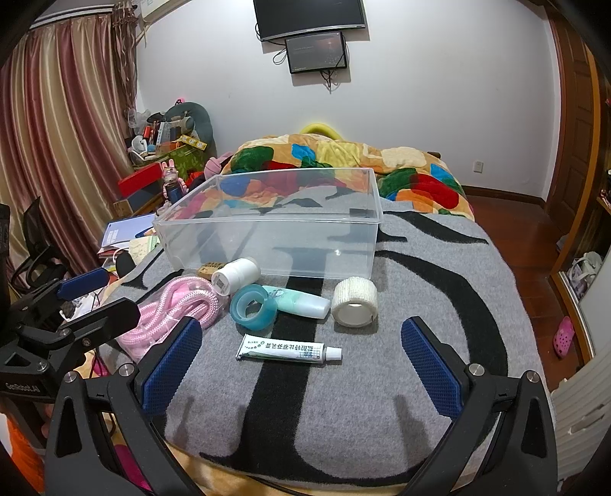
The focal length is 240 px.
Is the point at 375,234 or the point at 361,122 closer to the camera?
the point at 375,234

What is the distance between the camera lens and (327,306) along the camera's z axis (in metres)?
0.199

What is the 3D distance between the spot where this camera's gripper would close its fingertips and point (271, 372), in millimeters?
67

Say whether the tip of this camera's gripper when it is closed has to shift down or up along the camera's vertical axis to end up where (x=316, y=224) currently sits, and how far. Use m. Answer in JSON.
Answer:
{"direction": "up", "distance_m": 0.062}

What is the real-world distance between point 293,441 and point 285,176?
32.7 centimetres

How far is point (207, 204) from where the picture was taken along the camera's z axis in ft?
1.138

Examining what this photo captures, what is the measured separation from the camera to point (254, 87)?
143.2 centimetres

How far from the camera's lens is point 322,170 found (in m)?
0.324

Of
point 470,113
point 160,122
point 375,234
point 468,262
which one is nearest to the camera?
point 375,234

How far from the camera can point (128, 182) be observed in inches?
39.22

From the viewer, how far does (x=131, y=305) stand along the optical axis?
105 millimetres

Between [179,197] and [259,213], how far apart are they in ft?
3.064

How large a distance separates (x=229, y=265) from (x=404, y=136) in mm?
1731

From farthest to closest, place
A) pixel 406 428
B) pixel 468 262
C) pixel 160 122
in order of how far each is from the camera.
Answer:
pixel 160 122, pixel 468 262, pixel 406 428

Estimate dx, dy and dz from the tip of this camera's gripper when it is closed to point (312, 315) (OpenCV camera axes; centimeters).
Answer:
(1.0, 1.6, 6.7)

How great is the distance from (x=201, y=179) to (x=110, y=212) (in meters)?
0.998

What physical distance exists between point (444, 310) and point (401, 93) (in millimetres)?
1684

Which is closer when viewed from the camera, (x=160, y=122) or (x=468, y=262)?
(x=468, y=262)

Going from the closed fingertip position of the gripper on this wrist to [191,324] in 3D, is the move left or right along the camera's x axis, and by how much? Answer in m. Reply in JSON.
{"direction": "left", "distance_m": 0.051}

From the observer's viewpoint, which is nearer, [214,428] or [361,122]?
[214,428]

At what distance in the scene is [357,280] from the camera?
18.1 cm

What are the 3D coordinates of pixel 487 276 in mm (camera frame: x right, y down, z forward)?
(211, 25, 203)

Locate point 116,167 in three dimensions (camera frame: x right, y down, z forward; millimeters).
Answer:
(-1460, -687, 1364)

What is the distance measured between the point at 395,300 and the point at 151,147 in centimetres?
207.8

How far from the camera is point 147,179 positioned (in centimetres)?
106.8

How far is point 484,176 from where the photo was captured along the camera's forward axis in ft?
4.687

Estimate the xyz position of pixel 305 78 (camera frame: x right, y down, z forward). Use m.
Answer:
(0.042, -1.240, 1.336)
